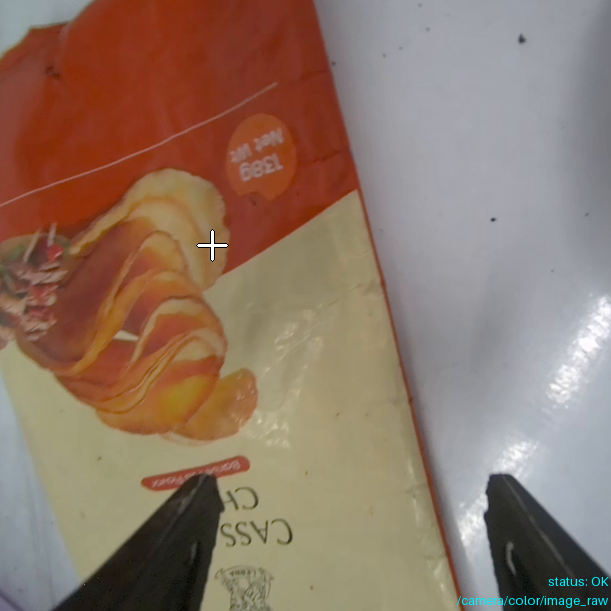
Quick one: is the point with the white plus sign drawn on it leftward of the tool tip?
yes
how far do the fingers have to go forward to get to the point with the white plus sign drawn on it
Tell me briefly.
Estimated 6.7 centimeters.
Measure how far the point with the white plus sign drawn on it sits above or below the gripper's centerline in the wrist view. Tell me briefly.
4.0 centimeters up in the tool frame.
